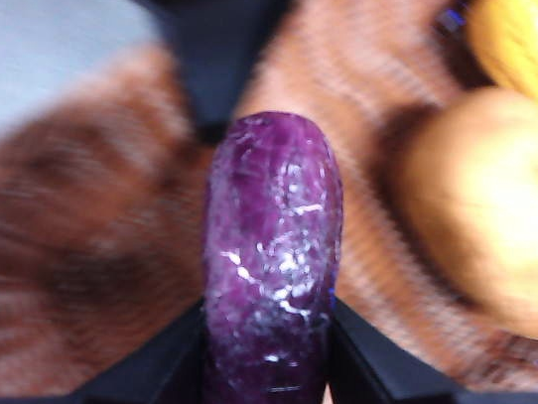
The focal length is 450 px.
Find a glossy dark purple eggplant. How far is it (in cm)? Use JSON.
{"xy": [271, 267], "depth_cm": 9.0}
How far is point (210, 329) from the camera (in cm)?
9.8
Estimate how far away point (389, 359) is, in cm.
9.0
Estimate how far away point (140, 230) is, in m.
0.172
